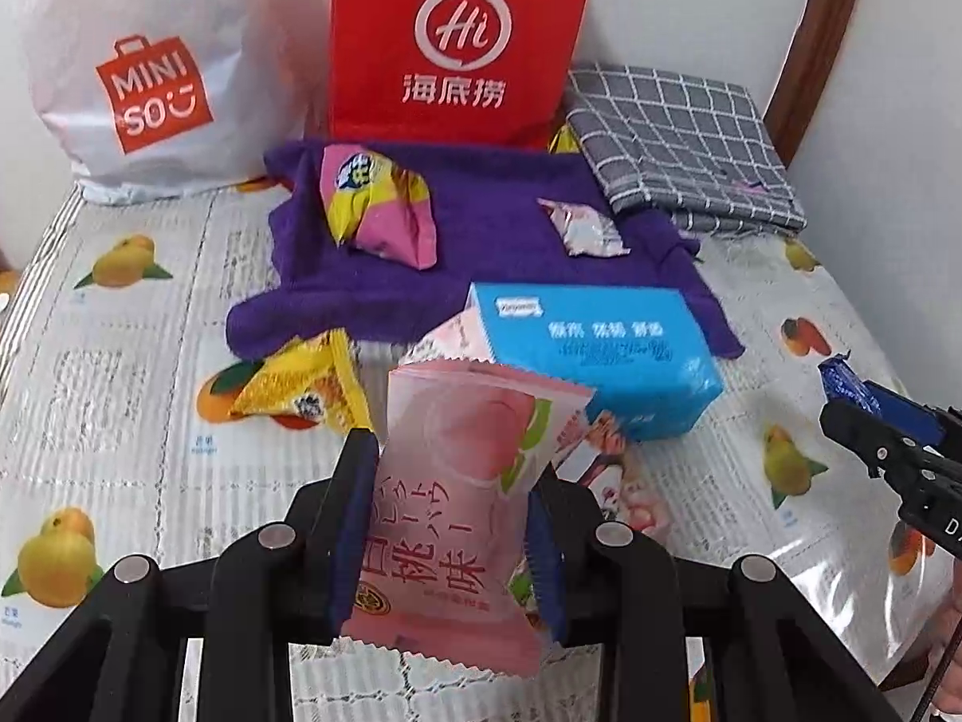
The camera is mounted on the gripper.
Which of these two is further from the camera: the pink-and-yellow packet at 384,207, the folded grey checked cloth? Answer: the folded grey checked cloth
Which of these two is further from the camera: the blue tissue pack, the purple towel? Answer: the purple towel
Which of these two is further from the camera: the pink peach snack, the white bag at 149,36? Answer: the white bag
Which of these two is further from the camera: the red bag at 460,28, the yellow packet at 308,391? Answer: the red bag
